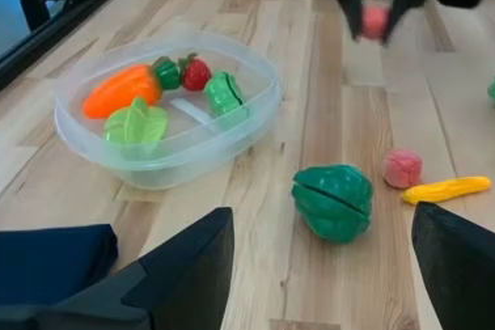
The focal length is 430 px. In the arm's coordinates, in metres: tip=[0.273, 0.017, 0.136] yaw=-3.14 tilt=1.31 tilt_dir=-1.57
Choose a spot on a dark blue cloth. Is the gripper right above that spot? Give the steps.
Dark blue cloth: at (22, 267)
Spot straight below the gripper: below the picture
Gap right in the picture ≈ -0.165 m
Gap up in the picture ≈ 0.084 m
Picture right, in the arm's axes = (cos(yaw), sin(yaw)) = (cos(-3.14), sin(-3.14)) = (-1.000, -0.002)
Picture up, in the arm's axes = (-sin(yaw), cos(yaw)) = (0.002, -1.000)
Move = gap right · picture right + gap up · picture up = -0.165 · (-1.000, -0.002) + 0.084 · (0.002, -1.000) = (0.165, -0.084) m
Goal = tip + move = (0.273, 0.017) + (0.165, -0.084) = (0.438, -0.067) m
Length of the move = √(0.165² + (-0.084)²) = 0.185 m
Lined up (within 0.02 m)? 0.185 ≥ 0.02, so no
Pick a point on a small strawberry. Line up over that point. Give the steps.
Small strawberry: at (197, 72)
Spot straight below the gripper: below the picture
Gap right in the picture ≈ -0.095 m
Gap up in the picture ≈ 0.297 m
Picture right, in the arm's axes = (cos(yaw), sin(yaw)) = (cos(-3.14), sin(-3.14)) = (-1.000, -0.002)
Picture up, in the arm's axes = (-sin(yaw), cos(yaw)) = (0.002, -1.000)
Move = gap right · picture right + gap up · picture up = -0.095 · (-1.000, -0.002) + 0.297 · (0.002, -1.000) = (0.096, -0.297) m
Goal = tip + move = (0.273, 0.017) + (0.096, -0.297) = (0.369, -0.280) m
Length of the move = √(0.096² + (-0.297)²) = 0.312 m
Lined up before moving (within 0.02 m)? 0.312 ≥ 0.02, so no
